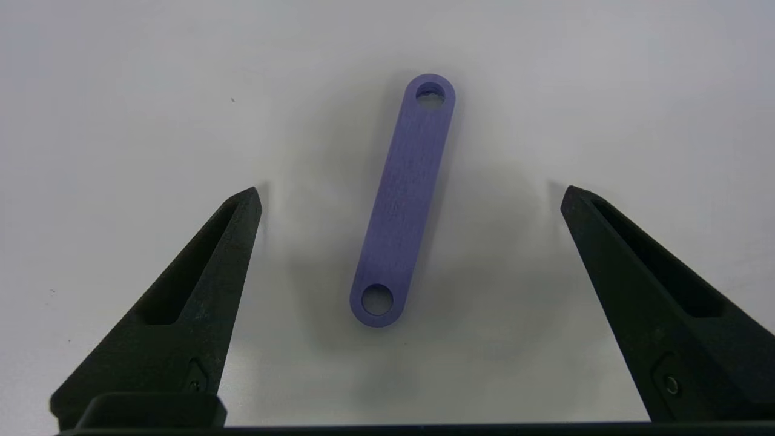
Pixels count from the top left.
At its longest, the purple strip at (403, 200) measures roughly 8.8 cm.
